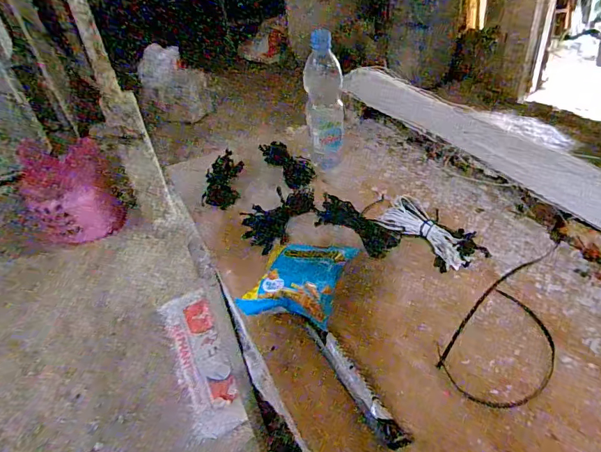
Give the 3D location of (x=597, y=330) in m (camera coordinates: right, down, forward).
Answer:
(0.349, 0.121, 0.447)

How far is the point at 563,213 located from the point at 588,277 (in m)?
0.091

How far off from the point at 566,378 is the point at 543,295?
0.363 feet

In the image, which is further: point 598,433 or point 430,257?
point 430,257

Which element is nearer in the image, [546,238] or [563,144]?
[546,238]

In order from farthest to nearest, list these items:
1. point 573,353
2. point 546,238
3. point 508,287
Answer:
point 546,238 > point 508,287 > point 573,353

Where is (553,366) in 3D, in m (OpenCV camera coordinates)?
(0.280, 0.152, 0.425)

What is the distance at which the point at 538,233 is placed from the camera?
1.882ft

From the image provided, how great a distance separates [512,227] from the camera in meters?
0.593

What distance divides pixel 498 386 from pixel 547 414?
4.8 centimetres

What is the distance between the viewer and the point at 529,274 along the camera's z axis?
52.1 cm

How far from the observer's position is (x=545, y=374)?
1.377 feet

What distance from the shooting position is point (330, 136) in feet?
2.400

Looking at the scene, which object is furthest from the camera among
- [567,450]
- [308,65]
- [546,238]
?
[308,65]

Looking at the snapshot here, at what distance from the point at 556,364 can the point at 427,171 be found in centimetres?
39.9

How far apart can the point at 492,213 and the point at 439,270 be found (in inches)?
6.24

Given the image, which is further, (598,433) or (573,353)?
(573,353)

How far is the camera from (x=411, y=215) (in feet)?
1.891

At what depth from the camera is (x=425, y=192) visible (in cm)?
68.1

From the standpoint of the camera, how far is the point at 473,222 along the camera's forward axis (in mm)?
611

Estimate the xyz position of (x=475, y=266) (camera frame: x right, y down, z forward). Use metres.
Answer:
(0.248, 0.054, 0.545)

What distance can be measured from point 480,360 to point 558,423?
0.290 feet

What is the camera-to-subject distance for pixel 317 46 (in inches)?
25.53
